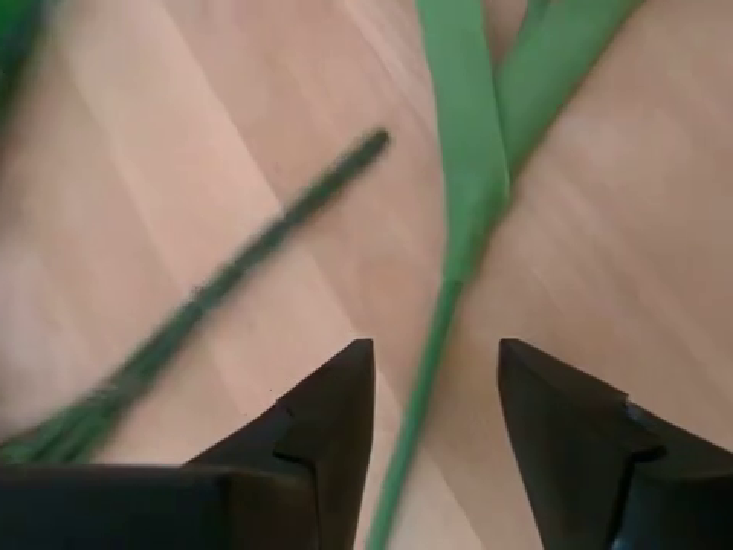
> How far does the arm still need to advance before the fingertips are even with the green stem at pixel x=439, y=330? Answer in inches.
0.7
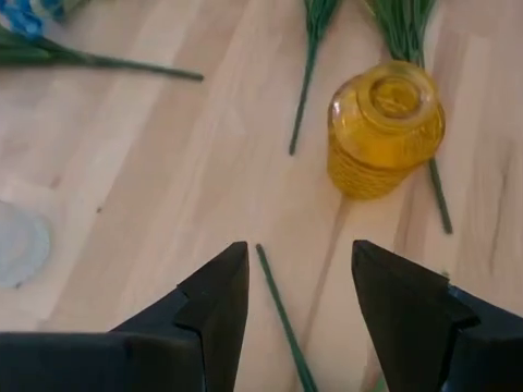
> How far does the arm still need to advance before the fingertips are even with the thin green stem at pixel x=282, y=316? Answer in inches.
4.5
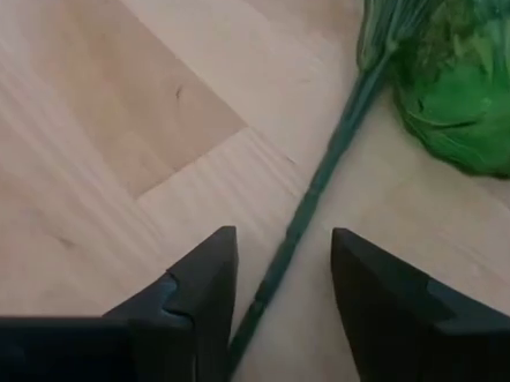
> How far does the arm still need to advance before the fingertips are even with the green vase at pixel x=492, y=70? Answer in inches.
0.7
